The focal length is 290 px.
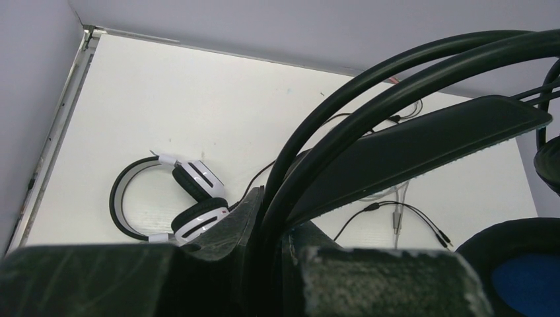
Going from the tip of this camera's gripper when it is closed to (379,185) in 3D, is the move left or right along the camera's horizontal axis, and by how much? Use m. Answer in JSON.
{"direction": "right", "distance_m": 0.032}

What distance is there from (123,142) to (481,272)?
23.76 inches

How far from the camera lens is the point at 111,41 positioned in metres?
0.644

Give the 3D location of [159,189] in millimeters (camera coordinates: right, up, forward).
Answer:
(-241, -54, 553)

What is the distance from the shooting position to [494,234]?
17.7cm

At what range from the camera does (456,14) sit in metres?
0.586

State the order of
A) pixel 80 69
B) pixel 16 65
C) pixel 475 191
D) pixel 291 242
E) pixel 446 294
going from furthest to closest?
pixel 475 191 > pixel 80 69 > pixel 16 65 > pixel 291 242 > pixel 446 294

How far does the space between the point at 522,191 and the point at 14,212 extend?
1129 mm

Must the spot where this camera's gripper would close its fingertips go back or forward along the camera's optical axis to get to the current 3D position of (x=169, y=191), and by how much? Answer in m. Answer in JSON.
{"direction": "forward", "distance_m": 0.406}

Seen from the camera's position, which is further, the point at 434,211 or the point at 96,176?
the point at 434,211

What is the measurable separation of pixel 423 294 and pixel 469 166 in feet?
2.762

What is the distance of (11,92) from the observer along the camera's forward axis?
1.565ft

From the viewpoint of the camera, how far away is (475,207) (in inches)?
27.23

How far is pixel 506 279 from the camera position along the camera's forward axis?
0.159 metres

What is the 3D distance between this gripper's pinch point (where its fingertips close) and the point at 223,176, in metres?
0.456

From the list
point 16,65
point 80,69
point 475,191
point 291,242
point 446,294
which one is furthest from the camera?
point 475,191

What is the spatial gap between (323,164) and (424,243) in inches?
25.50

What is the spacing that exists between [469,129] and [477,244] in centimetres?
13.3

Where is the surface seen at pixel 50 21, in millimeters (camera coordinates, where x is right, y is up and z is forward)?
(-455, 273, 552)

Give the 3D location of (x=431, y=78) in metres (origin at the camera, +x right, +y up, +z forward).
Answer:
(0.038, 0.022, 0.074)

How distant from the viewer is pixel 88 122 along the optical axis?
1.866 feet

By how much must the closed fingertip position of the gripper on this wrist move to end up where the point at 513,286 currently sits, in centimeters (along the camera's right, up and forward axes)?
(13.0, -5.2, 0.6)

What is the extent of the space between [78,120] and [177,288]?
67.3cm

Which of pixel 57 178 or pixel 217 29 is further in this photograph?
pixel 217 29

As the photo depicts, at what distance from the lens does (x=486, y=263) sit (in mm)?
167

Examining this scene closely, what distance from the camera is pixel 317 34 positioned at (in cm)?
65.7
